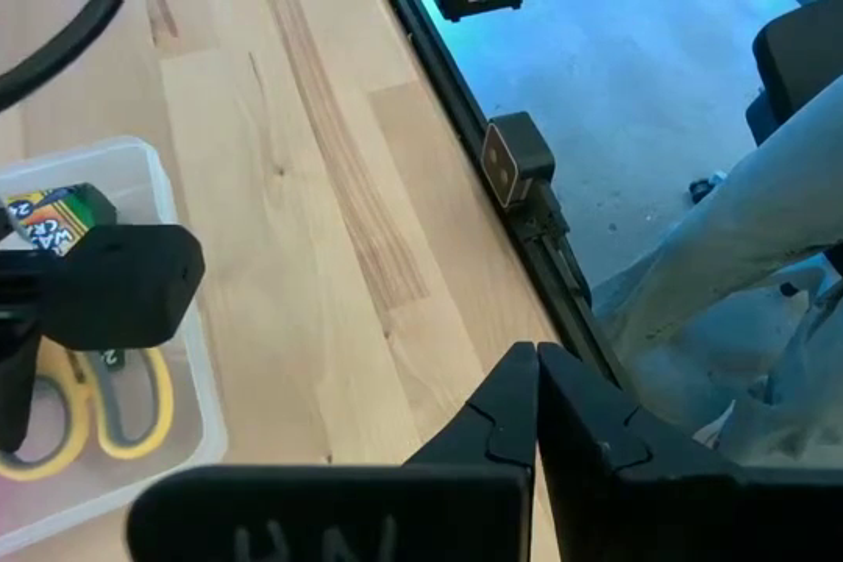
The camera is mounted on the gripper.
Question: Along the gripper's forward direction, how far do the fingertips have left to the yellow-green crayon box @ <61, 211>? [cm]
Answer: Estimated 18.8 cm.

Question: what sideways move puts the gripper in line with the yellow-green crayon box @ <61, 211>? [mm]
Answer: It's 256 mm to the left.

